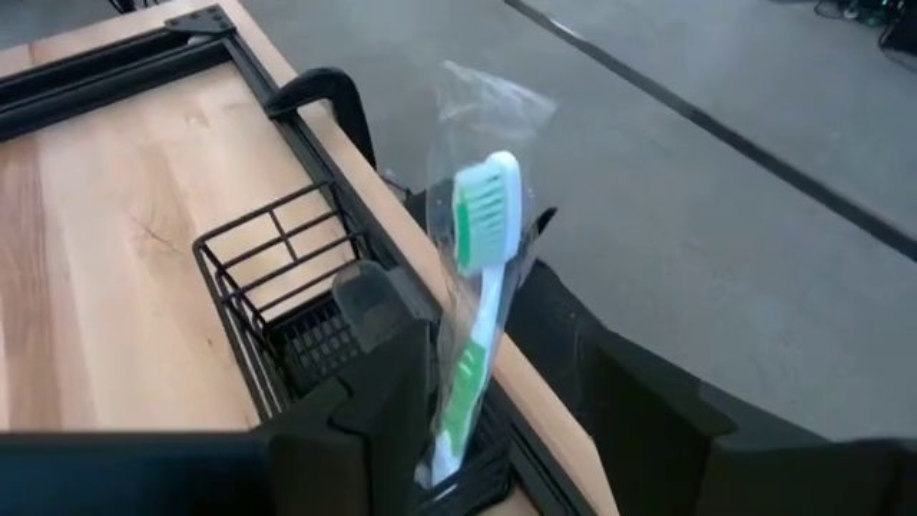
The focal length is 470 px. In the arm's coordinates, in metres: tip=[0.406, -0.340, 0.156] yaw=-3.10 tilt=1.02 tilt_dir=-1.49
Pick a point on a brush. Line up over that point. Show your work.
Brush: pixel (487, 303)
Going straight down, the gripper lands at: (495, 480)
Error right in the image: about -0.002 m
Error up in the image: about 0.021 m
Image right, in the arm's axes = (cos(yaw), sin(yaw)) = (cos(-3.10), sin(-3.10)) = (-0.999, -0.042)
Image up, in the arm's axes = (-sin(yaw), cos(yaw)) = (0.042, -0.999)
Move = error right * image right + error up * image up = -0.002 * (-0.999, -0.042) + 0.021 * (0.042, -0.999) = (0.003, -0.021) m
Goal = tip + move = (0.406, -0.340) + (0.003, -0.021) = (0.409, -0.361) m
Length of the move = sqrt(0.003^2 + (-0.021)^2) = 0.021 m
Lined up to begin with (within 0.02 m)? 0.021 >= 0.02, so no
